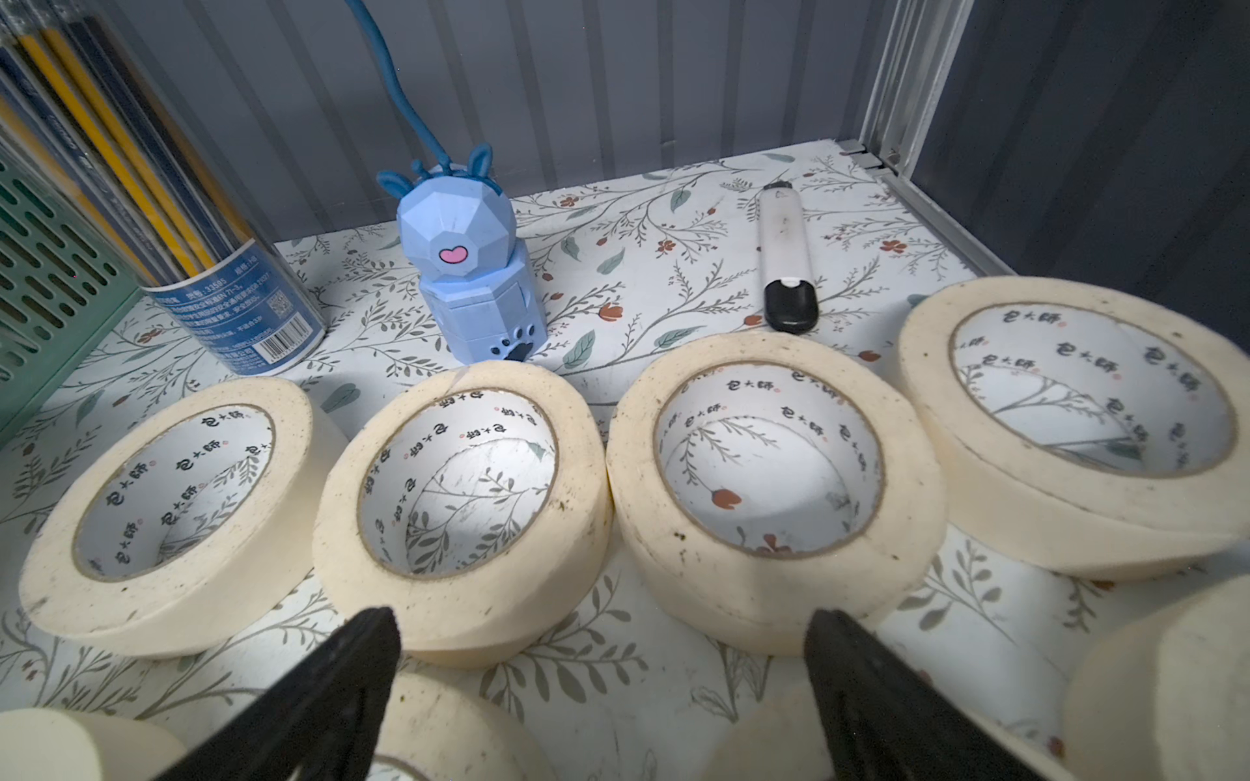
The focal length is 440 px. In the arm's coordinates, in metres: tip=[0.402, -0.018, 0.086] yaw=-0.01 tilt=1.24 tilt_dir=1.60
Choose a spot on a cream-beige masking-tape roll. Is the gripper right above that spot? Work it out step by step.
Cream-beige masking-tape roll: pixel (180, 560)
Going straight down, the gripper lands at: (635, 709)
Error right in the image ≈ -0.173 m
Error up in the image ≈ 0.041 m
Image right, in the arm's axes = (cos(yaw), sin(yaw)) = (cos(-0.01), sin(-0.01)) = (1.000, -0.010)
Image up, in the arm's axes = (-sin(yaw), cos(yaw)) = (0.010, 1.000)
Move = error right × image right + error up × image up = -0.173 × (1.000, -0.010) + 0.041 × (0.010, 1.000) = (-0.173, 0.043) m
Target = tip + move = (0.402, -0.018) + (-0.173, 0.043) = (0.229, 0.025) m
Length of the move = √((-0.173)² + 0.043²) = 0.178 m
Lined up (within 0.02 m)? 0.178 ≥ 0.02, so no
